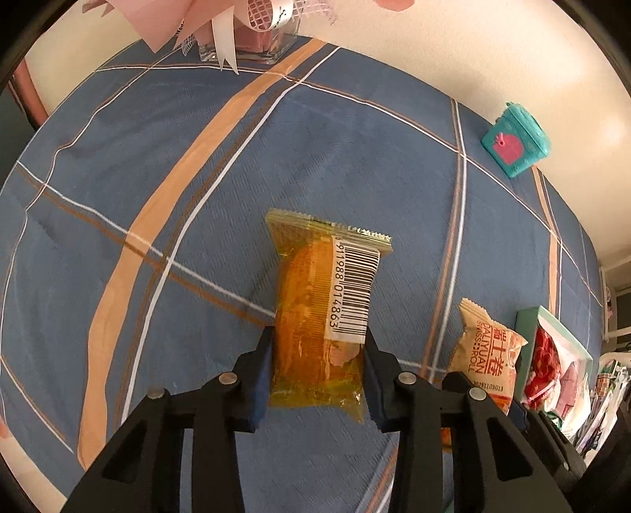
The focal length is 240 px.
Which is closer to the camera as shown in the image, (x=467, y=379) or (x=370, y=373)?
(x=370, y=373)

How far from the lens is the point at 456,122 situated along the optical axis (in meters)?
0.239

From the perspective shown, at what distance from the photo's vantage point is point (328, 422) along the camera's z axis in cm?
13.1

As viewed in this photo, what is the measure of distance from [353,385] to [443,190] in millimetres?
189

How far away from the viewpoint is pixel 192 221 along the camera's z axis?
148mm

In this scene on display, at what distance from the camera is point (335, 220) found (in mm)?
166

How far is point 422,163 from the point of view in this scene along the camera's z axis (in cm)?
19.6

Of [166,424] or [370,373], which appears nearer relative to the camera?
[166,424]

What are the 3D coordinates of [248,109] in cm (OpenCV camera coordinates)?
(-6.0, -14.9, 18.0)

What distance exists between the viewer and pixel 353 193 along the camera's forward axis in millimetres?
174

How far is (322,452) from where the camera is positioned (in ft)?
0.409

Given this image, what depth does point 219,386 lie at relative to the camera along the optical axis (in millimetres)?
73

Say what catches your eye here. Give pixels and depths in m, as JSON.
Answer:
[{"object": "yellow cake packet", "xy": [322, 312], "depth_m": 0.097}]

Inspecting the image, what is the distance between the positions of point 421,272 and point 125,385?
22.7 centimetres

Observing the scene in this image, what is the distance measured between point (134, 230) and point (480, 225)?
0.298m

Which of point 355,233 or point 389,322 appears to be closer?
point 355,233

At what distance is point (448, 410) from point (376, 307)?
9.6 cm

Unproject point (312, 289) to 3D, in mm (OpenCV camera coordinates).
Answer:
(0, 7, 99)
